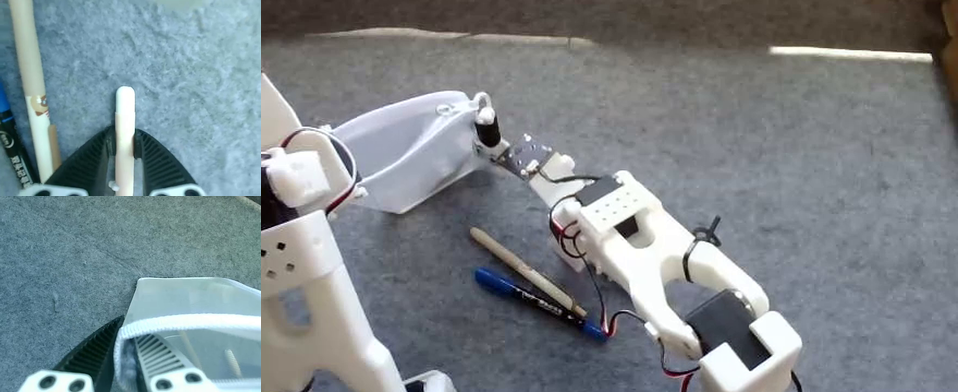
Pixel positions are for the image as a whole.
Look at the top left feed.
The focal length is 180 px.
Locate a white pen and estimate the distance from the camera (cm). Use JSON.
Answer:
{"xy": [124, 114], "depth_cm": 12.2}

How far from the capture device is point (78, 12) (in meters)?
0.111

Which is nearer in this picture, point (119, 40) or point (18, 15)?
point (18, 15)

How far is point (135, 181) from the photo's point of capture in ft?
0.447

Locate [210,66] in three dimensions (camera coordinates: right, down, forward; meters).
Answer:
(0.050, -0.022, 0.124)

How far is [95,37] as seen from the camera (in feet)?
0.376

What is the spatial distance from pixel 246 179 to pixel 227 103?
0.068 m

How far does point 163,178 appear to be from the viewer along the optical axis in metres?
0.084

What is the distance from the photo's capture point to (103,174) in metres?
0.098

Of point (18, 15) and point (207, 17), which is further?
point (207, 17)

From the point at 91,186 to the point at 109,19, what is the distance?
0.303 feet

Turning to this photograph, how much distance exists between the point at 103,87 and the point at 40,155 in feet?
0.187

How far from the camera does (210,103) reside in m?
0.130

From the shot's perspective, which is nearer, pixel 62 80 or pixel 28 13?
pixel 28 13

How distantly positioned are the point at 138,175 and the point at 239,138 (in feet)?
0.264

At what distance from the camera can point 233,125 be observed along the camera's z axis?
0.442 ft

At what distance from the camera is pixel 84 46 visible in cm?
11.6

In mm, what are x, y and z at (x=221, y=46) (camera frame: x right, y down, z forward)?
(56, -34, 121)
